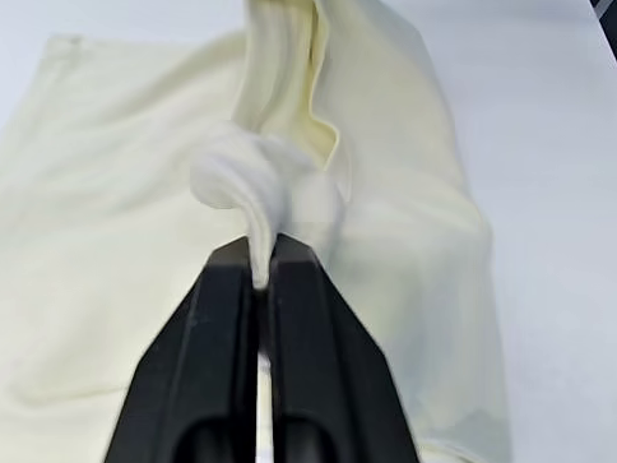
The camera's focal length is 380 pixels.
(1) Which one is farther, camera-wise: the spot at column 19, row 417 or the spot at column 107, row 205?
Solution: It would be the spot at column 107, row 205.
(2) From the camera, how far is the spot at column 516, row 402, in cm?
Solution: Estimated at 17.9 cm.
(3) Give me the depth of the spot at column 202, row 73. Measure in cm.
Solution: Somewhere near 27.7 cm.
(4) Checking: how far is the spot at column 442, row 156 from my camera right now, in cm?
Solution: About 23.2 cm.
